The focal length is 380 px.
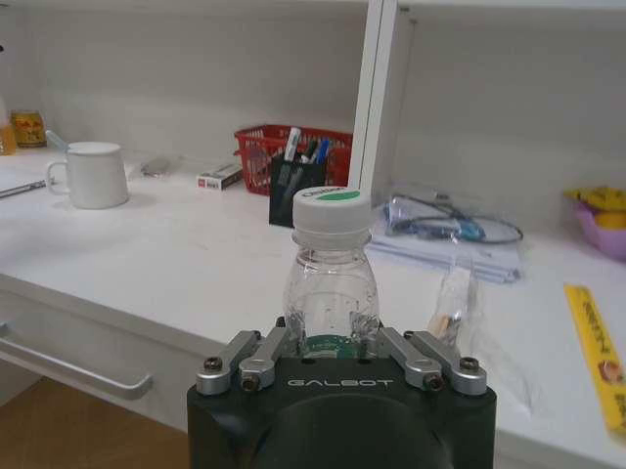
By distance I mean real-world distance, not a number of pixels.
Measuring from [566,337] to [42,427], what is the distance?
1.365m

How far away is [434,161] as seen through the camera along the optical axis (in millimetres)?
791

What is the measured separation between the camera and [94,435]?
1.113m

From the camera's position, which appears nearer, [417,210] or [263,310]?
[263,310]

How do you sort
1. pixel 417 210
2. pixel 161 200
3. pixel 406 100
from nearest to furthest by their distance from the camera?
pixel 417 210, pixel 161 200, pixel 406 100

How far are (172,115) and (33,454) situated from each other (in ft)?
3.290

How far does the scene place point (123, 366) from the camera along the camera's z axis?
0.430 metres

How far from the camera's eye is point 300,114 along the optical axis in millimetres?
848

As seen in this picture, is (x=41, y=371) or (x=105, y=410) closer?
(x=41, y=371)

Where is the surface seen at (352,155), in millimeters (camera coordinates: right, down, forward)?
(68, -127, 599)

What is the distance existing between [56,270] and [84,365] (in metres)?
0.121

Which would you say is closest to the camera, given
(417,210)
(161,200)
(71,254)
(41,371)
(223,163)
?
(41,371)

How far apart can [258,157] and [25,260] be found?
1.316 feet

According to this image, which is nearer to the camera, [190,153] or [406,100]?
[406,100]

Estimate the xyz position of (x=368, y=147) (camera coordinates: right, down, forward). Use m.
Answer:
(0.091, -0.138, 0.586)

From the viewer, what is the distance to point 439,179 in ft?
2.630

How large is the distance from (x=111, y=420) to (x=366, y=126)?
45.76 inches

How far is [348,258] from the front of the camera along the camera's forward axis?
0.166 metres

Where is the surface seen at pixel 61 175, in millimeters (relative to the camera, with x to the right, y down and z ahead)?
(-532, -133, 815)

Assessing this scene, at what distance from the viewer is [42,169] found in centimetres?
83.2

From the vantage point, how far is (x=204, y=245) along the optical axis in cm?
54.4

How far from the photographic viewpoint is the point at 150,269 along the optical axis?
0.475 metres

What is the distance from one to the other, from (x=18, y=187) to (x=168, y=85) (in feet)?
1.336
